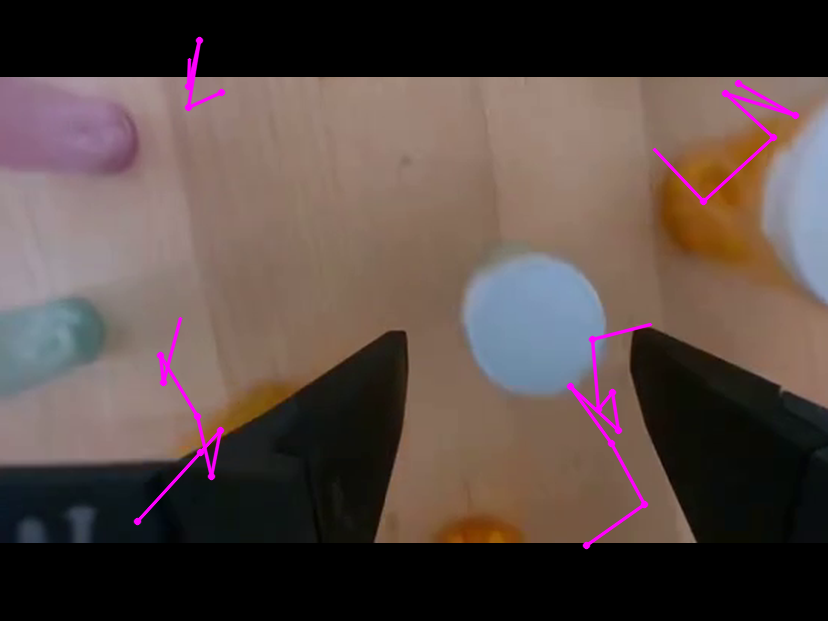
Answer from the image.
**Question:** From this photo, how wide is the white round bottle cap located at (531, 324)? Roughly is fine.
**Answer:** 26 millimeters

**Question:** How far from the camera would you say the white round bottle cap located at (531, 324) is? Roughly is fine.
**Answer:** 87 millimeters

